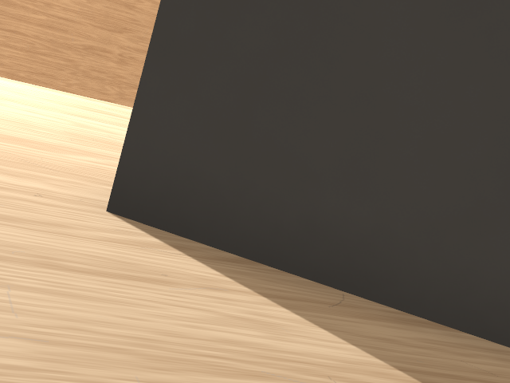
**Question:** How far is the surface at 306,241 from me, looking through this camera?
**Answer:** 42.8 cm

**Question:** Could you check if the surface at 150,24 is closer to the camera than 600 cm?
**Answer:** Yes

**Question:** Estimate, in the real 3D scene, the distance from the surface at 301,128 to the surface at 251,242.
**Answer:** 6.0 cm

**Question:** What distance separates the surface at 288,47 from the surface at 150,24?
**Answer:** 287.2 cm

